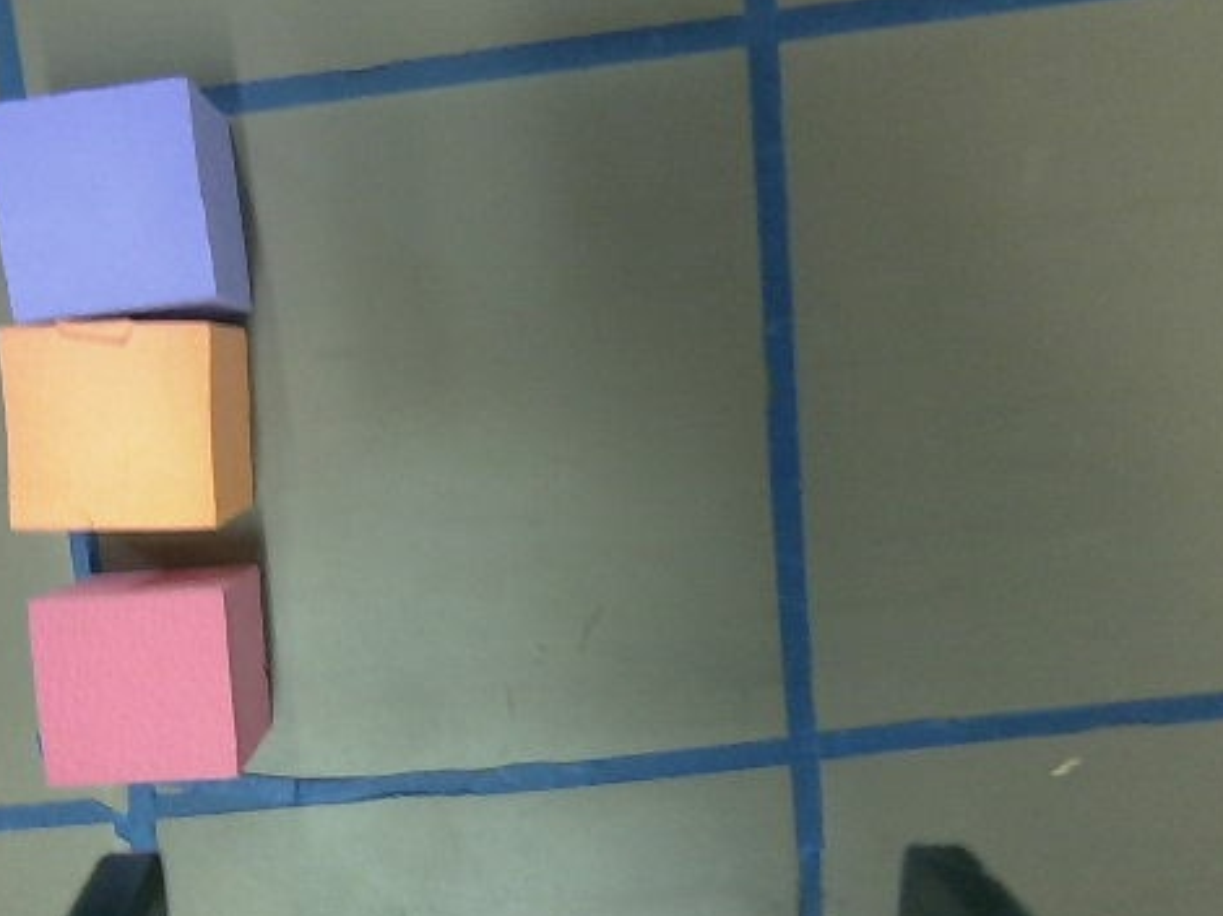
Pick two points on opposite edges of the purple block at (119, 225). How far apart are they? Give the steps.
Physical span ≈ 6.0 cm
Edges: (100, 88), (131, 312)
Span in pixels = √((131 − 100)² + (312 − 88)²) = 226 px
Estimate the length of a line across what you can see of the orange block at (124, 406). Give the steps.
Physical span ≈ 5.9 cm
Edges: (121, 320), (129, 528)
Span in pixels = √((129 − 121)² + (528 − 320)²) = 208 px
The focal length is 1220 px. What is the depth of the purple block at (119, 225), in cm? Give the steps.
Depth = focal length × physical span / span in pixels = 1220 × 6.0 / 226 = 32.4 cm
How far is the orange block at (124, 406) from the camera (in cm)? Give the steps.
Depth = focal length × physical span / span in pixels = 1220 × 5.9 / 208 = 34.6 cm
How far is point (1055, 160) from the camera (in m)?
0.38
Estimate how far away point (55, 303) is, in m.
0.34
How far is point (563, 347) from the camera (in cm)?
39.9
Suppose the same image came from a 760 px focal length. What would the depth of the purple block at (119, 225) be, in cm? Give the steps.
Depth = focal length × physical span / span in pixels = 760 × 6.0 / 226 = 20.2 cm
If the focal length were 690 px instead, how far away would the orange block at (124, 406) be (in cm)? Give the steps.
Depth = focal length × physical span / span in pixels = 690 × 5.9 / 208 = 19.6 cm
